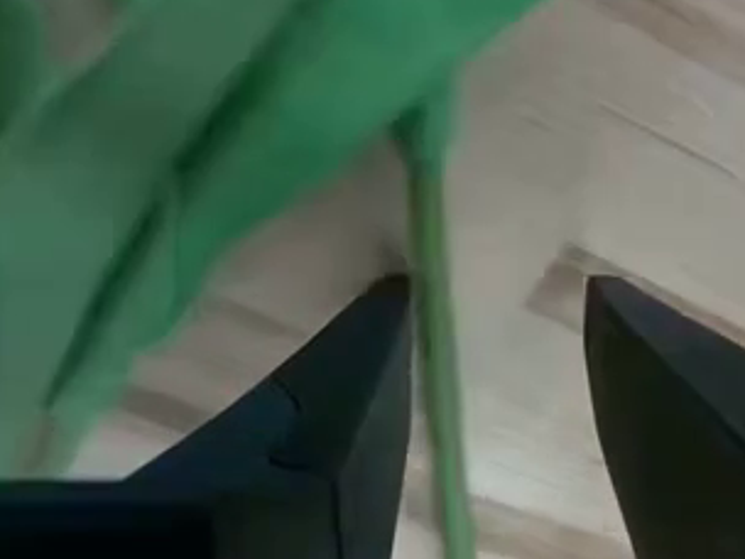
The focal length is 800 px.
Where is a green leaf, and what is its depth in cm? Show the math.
Location: (79, 172)
Edges: (8, 132), (143, 212)
Size in the image = √((143 - 8)² + (212 - 132)²) = 157 px
True size ≈ 1.8 cm
Depth = focal length × true size / size in the image = 800 × 1.8 / 157 = 9.2 cm
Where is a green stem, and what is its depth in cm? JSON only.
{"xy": [427, 167], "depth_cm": 10.5}
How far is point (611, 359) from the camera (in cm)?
9.5
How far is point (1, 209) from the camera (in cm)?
9.5
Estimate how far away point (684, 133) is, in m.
0.113
